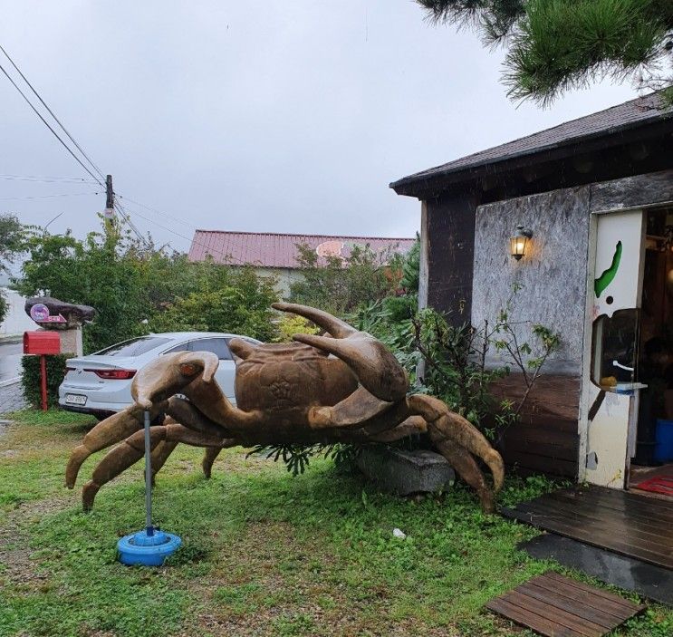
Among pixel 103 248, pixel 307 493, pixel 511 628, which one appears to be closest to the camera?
pixel 511 628

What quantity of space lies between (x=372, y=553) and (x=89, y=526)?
234cm

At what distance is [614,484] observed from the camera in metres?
4.98

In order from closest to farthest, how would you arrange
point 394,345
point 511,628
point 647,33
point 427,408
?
point 647,33
point 511,628
point 427,408
point 394,345

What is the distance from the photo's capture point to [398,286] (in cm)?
986

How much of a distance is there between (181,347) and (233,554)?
4713mm

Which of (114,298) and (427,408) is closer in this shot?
(427,408)

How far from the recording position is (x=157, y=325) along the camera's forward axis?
1293cm

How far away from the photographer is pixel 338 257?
62.6ft

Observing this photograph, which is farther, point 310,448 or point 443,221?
point 443,221

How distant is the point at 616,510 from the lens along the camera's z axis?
449 cm

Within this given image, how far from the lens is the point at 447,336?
5.78 m

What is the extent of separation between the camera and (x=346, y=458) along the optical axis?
5602 millimetres

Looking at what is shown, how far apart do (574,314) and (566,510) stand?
1.78m

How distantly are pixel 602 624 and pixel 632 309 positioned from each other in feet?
9.47

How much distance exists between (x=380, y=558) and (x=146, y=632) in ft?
5.34

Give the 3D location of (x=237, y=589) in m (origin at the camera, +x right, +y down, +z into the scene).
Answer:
(-0.62, 1.71, 3.46)

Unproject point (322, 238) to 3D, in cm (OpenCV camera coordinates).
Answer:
(-71, -416, 2866)

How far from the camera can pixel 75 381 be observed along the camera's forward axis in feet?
26.0

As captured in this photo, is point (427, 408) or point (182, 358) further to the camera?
point (427, 408)

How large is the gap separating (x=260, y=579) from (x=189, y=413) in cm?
131

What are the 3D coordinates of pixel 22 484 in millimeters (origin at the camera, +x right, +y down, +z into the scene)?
(-3331, 1757, 5820)

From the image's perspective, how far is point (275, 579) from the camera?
3.63 meters
